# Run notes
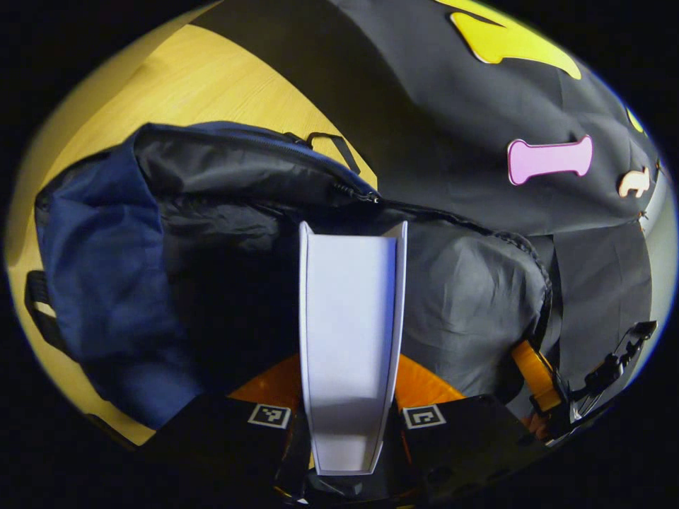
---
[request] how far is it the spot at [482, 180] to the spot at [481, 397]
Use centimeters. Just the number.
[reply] 58.6
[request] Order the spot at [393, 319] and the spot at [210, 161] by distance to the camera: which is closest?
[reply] spot at [393, 319]
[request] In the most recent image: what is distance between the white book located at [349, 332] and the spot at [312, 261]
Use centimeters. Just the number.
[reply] 3.4
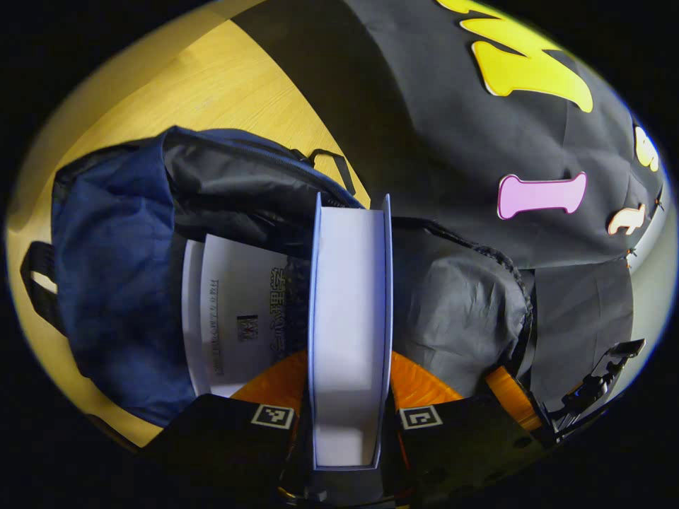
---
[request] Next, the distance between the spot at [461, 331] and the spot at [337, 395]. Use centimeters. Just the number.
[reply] 13.7
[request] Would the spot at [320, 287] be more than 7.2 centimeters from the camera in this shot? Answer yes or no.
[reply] yes
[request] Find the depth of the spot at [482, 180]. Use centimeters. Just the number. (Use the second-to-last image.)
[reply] 46.6
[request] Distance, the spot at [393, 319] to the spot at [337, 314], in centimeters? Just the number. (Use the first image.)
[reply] 2.2
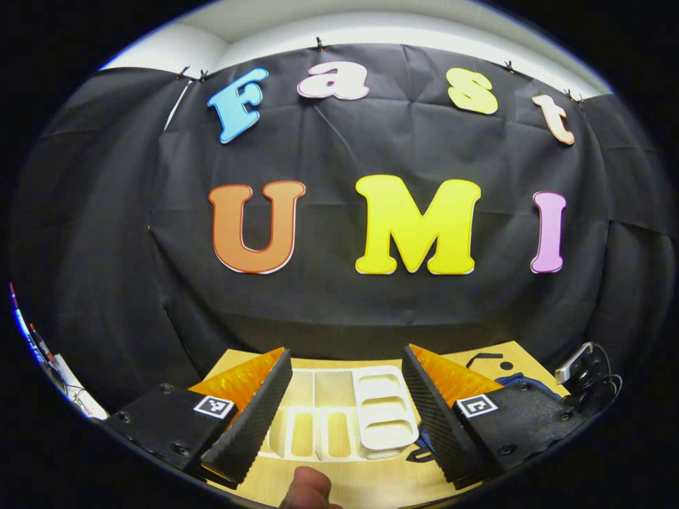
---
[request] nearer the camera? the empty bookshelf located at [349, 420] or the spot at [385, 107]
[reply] empty bookshelf located at [349, 420]
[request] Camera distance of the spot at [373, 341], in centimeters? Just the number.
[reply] 64.8
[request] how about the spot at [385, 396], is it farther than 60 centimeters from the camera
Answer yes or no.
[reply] no
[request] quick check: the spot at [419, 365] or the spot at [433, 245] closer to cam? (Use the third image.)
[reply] spot at [419, 365]
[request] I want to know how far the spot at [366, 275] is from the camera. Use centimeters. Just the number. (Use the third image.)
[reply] 62.0
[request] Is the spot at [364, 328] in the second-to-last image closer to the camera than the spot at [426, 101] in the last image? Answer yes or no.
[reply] yes
